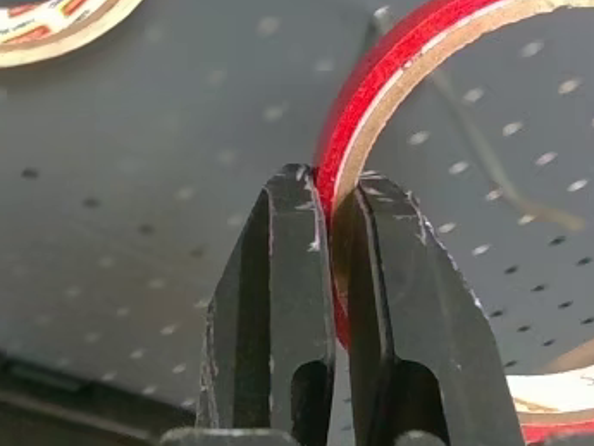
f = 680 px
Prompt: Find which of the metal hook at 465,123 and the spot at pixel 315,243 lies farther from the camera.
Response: The metal hook at 465,123.

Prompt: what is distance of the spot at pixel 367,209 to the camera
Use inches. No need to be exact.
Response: 4 in.

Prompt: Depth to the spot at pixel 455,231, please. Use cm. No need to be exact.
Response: 30 cm.

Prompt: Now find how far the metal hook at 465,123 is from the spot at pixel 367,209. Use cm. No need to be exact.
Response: 16 cm.

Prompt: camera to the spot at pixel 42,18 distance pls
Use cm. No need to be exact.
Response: 18 cm.

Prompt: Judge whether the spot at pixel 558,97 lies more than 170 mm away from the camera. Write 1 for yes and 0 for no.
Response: 1

